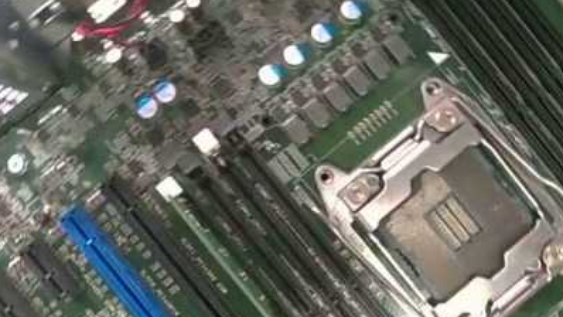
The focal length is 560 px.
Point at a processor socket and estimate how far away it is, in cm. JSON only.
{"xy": [450, 215], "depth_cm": 22.4}
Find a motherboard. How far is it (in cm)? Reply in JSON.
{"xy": [362, 162], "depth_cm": 22.5}
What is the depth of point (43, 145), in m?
0.224
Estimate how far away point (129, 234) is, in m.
0.224
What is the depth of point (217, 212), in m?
0.221
